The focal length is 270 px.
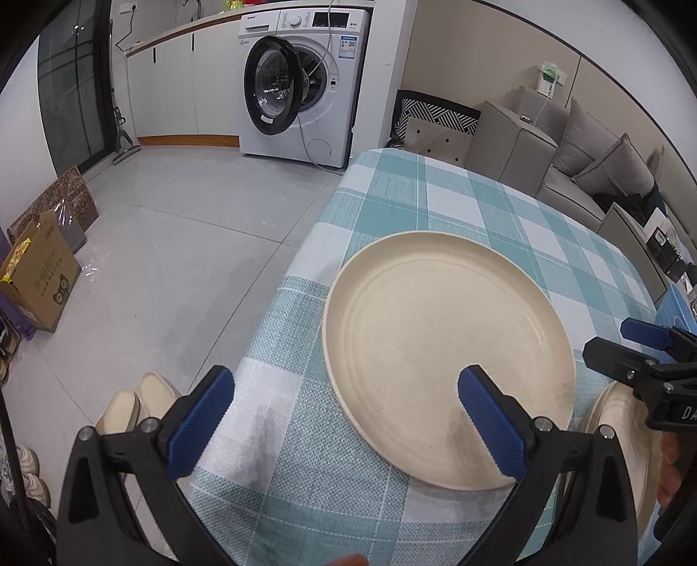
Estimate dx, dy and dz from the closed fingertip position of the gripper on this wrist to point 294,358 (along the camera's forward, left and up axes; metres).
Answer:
(0.031, 0.033, -0.008)

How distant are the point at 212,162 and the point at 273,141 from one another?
393 millimetres

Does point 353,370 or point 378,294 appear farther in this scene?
point 378,294

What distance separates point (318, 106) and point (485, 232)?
1.103 metres

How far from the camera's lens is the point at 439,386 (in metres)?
0.157

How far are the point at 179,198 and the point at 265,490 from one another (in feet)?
4.262

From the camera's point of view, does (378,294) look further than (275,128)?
No

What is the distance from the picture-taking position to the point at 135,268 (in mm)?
746

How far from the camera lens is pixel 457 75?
3.609 feet

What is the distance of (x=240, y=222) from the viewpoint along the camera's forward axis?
948 mm

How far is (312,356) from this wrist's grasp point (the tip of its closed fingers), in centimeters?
4.1

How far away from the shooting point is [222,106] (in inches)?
46.32

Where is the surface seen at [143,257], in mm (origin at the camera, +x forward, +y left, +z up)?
(785, 760, 121)

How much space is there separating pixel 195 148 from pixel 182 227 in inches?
36.53

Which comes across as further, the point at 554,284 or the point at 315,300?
the point at 554,284

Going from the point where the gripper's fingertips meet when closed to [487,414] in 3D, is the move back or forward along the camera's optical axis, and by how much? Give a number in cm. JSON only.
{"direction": "back", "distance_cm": 4.9}

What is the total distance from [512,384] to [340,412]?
126mm

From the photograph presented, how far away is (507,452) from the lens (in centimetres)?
6.3

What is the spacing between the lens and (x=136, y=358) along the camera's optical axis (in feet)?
1.835

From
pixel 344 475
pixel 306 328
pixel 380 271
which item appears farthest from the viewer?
pixel 380 271

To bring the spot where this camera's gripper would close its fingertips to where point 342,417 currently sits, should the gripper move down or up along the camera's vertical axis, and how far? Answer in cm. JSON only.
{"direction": "down", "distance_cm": 3.9}

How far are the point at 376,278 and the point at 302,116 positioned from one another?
1.212 meters

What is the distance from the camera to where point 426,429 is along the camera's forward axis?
0.139 metres

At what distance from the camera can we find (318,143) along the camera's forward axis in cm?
116.5

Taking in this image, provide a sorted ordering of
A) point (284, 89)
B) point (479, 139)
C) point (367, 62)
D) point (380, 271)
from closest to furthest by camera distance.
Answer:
point (380, 271)
point (367, 62)
point (284, 89)
point (479, 139)

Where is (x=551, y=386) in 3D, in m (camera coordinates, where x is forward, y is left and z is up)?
(0.150, -0.156, -0.074)

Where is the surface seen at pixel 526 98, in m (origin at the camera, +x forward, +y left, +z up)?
(0.955, -1.020, 1.081)
